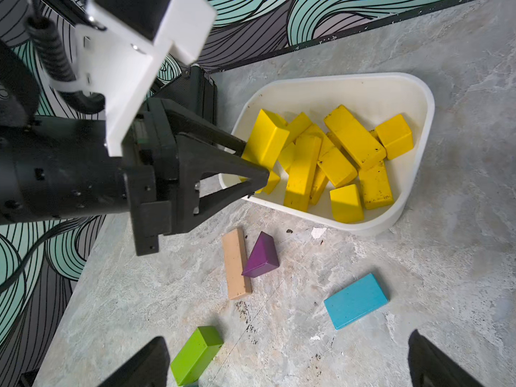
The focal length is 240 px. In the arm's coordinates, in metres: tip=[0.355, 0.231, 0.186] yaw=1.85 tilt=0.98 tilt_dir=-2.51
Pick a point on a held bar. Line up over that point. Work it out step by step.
Held bar: at (265, 140)
Going straight down, the gripper lands at: (366, 340)
Error right in the picture ≈ -0.034 m
Error up in the picture ≈ 0.136 m
Picture right, in the arm's axes = (cos(yaw), sin(yaw)) = (cos(1.85), sin(1.85)) = (-0.276, 0.961)
Picture up, in the arm's axes = (-sin(yaw), cos(yaw)) = (-0.961, -0.276)
Move = error right * picture right + error up * picture up = -0.034 * (-0.276, 0.961) + 0.136 * (-0.961, -0.276) = (-0.121, -0.070) m
Goal = tip + move = (0.355, 0.231) + (-0.121, -0.070) = (0.234, 0.161) m
Length of the move = sqrt((-0.121)^2 + (-0.070)^2) = 0.140 m
Already lined up (within 0.02 m)? 0.140 >= 0.02, so no
